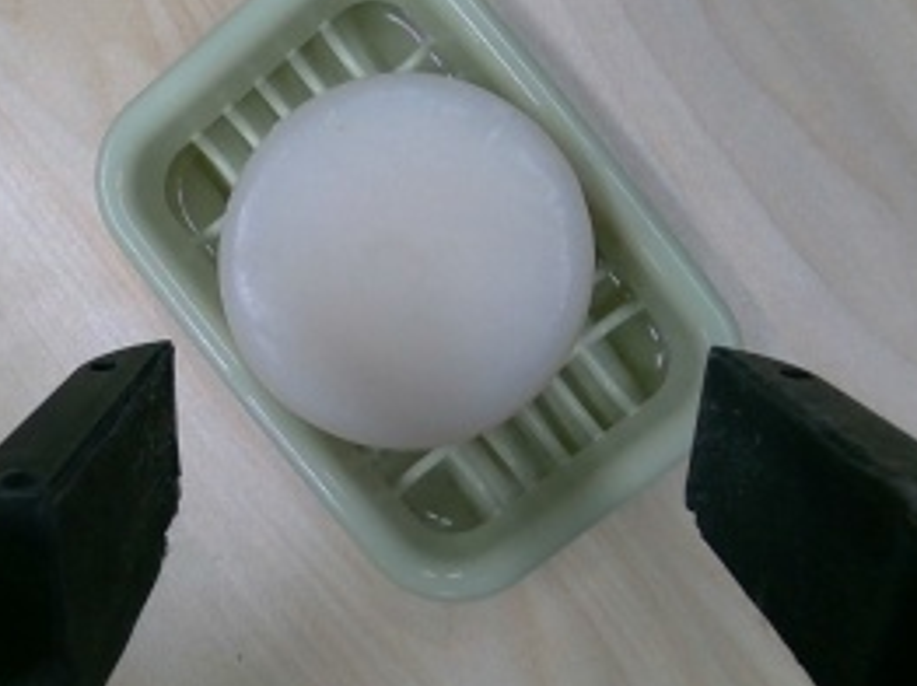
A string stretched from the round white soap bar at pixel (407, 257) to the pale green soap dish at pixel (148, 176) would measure 2 inches.
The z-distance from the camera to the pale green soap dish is 6 inches.
